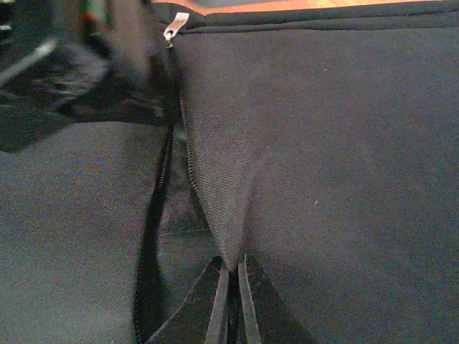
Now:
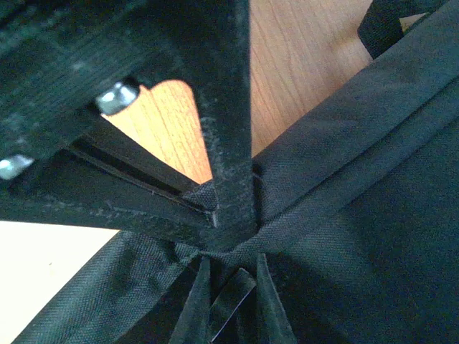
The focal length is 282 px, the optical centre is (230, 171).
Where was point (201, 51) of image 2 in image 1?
moved
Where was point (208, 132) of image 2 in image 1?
moved
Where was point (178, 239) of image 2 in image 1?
moved
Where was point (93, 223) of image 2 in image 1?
moved
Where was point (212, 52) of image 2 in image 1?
moved
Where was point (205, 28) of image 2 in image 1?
moved
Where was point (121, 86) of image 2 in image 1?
moved
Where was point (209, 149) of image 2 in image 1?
moved
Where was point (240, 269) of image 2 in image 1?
on the gripper
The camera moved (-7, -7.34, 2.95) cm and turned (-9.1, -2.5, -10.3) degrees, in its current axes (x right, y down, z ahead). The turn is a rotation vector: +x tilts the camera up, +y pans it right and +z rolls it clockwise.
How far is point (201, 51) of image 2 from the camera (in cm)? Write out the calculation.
Same point in image 1: it moved, so can't triangulate
Estimated depth ~ 3.6 cm
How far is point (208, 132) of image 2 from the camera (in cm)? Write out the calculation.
Same point in image 1: it moved, so can't triangulate
Estimated depth ~ 5.1 cm
